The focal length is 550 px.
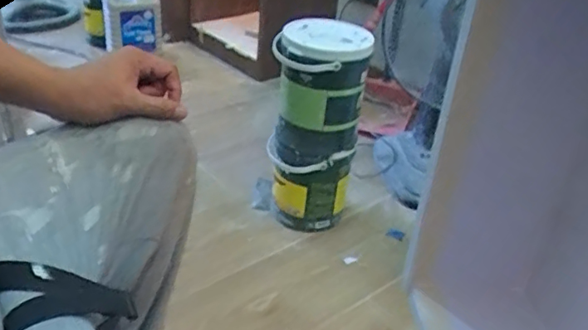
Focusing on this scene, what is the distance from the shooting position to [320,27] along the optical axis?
109.2 cm

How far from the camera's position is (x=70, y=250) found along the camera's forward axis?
482 mm

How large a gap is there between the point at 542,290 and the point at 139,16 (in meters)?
1.672

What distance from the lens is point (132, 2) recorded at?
6.082 ft

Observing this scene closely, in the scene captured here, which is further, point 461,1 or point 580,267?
point 461,1

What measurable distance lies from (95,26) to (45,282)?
67.84 inches

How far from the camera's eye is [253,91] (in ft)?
5.747

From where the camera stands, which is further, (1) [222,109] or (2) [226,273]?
(1) [222,109]

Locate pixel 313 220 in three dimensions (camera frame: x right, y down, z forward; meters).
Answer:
(0.042, 0.120, 1.205)

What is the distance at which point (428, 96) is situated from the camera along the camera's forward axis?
135.8cm

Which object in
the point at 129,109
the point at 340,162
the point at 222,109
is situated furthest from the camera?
the point at 222,109

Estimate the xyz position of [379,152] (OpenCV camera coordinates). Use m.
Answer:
(0.235, -0.033, 1.514)

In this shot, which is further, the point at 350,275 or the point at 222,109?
the point at 222,109

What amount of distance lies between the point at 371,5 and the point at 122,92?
1.320 metres

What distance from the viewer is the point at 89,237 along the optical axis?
0.505 m

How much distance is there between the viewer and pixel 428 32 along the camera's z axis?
1.383 meters

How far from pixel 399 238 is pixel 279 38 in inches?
19.84

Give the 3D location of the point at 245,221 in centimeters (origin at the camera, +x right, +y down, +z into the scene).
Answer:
(-10.9, 12.8, 124.3)

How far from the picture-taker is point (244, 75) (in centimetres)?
185.2

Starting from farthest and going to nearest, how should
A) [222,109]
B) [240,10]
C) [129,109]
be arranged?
[240,10] → [222,109] → [129,109]

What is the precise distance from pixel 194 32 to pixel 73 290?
1.693 metres

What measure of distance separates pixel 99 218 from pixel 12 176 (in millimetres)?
96

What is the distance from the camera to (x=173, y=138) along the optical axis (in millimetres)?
594
